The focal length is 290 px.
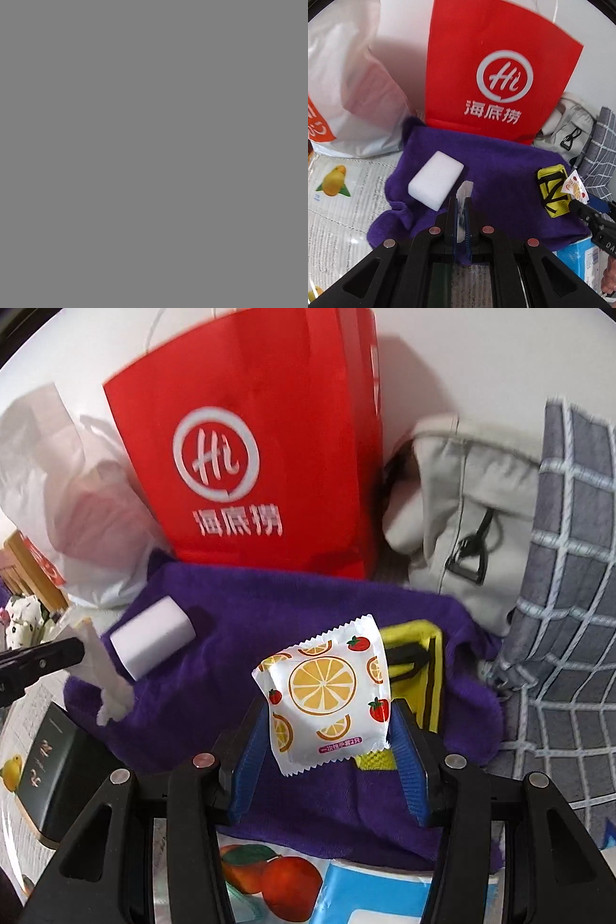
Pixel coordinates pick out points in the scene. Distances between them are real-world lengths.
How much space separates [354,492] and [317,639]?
0.125 meters

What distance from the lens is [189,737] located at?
0.213m

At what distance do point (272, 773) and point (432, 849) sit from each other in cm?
12.1

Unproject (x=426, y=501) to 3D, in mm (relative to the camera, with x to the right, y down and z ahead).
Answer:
(89, -90, 198)

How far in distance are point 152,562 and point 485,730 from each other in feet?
1.240

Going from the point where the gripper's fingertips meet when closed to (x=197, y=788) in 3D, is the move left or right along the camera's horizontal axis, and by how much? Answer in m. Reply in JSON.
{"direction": "left", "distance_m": 0.040}

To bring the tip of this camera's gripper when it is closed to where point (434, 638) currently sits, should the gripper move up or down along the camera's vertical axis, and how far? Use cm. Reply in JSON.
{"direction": "up", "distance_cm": 2.7}

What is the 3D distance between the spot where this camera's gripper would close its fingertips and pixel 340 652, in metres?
0.027

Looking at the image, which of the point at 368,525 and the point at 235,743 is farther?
the point at 368,525

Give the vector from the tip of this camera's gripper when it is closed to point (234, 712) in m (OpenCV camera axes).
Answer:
(-0.073, 0.035, 0.098)

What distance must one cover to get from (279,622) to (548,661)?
23.0 centimetres

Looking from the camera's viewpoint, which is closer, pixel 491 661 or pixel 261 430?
pixel 261 430

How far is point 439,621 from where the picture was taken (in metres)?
0.214

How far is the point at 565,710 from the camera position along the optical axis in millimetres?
157

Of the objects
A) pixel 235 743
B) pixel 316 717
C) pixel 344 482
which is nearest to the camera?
pixel 235 743

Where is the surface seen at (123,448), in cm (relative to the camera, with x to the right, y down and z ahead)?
(-29.6, -26.6, 33.6)

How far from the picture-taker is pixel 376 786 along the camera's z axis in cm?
16.5

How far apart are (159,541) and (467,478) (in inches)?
13.37

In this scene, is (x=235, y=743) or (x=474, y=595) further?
(x=474, y=595)

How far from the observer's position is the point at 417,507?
219mm

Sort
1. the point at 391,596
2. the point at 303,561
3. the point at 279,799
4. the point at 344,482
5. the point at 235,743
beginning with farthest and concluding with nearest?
the point at 303,561 → the point at 391,596 → the point at 344,482 → the point at 279,799 → the point at 235,743

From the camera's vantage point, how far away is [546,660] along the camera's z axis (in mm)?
148

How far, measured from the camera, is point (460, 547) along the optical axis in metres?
0.202

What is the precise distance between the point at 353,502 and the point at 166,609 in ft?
0.667

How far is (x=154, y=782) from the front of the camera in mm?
68

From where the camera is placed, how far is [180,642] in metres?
0.268

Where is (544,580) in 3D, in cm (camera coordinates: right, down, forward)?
(13.2, -2.2, 12.3)
